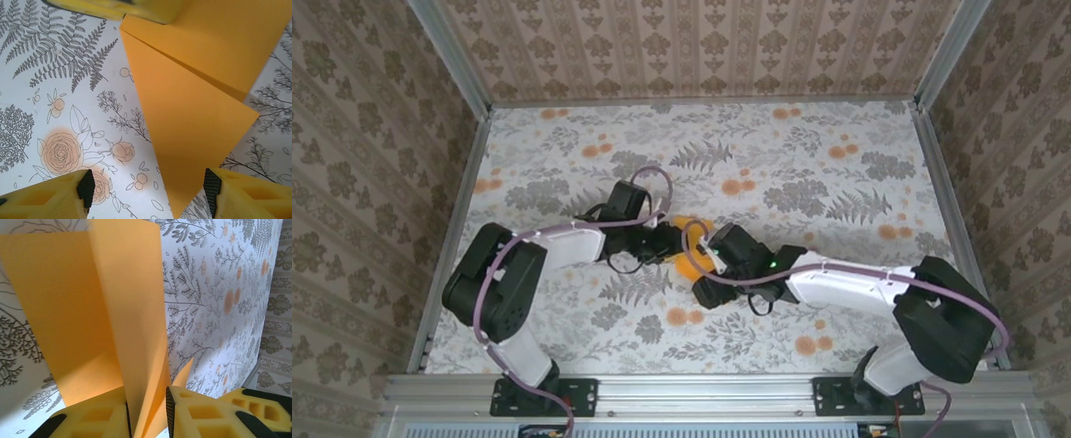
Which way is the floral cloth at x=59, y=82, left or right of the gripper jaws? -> left
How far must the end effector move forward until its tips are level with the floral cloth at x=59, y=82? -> 3.5 inches
